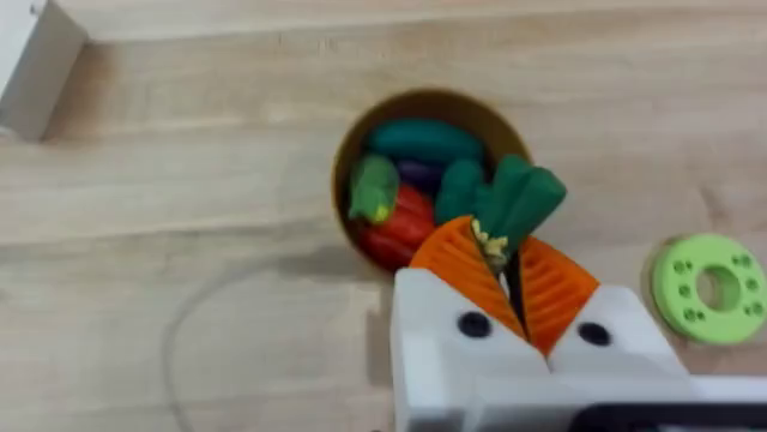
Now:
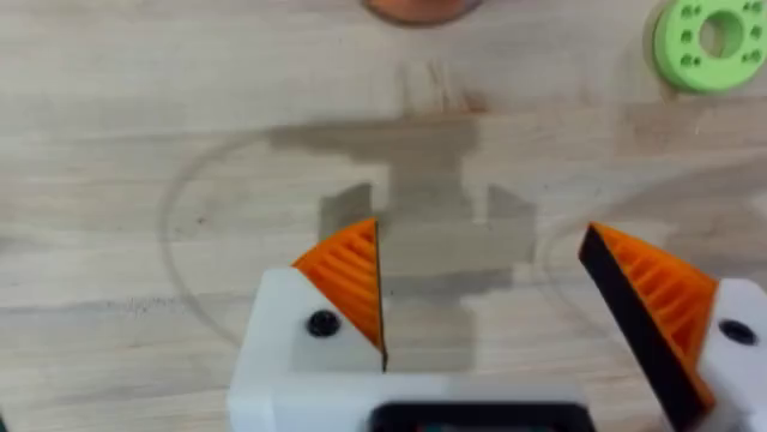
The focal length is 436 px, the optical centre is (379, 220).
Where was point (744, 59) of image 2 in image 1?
[747, 312]
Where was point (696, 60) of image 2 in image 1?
[699, 314]
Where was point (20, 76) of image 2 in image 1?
[36, 343]
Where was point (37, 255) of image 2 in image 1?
out of view
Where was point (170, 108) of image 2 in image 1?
[177, 371]
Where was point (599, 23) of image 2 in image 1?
[596, 275]
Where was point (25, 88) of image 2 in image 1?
[38, 355]
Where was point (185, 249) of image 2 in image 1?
out of view
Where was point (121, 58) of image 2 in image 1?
[136, 322]
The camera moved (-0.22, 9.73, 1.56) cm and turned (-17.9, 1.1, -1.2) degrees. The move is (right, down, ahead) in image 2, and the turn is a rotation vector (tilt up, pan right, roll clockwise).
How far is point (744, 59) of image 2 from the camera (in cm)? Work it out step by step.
Match in image 1: (747, 312)
Lens distortion: small
Corrected for the turn = (747, 312) rotated by (17.9, -1.1, 1.2) degrees = (726, 181)
Parallax in y = 181 - 59 = 122 px
Pixels from centre = 181 - 220 = -39 px
Depth = (focal length * move down - pixels from centre * move ahead) / parallax = (436 * 9.73 - (-39) * 1.56) / 122 = (4242.28 - (-60.84)) / 122 = 4303.12 / 122 = 35.3 cm
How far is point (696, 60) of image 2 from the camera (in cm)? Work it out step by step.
Match in image 1: (699, 314)
Lens distortion: small
Corrected for the turn = (699, 314) rotated by (17.9, -1.1, 1.2) degrees = (680, 182)
Parallax in y = 182 - 60 = 122 px
Pixels from centre = 182 - 220 = -38 px
Depth = (focal length * move down - pixels from centre * move ahead) / parallax = (436 * 9.73 - (-38) * 1.56) / 122 = (4242.28 - (-59.28)) / 122 = 4301.56 / 122 = 35.3 cm
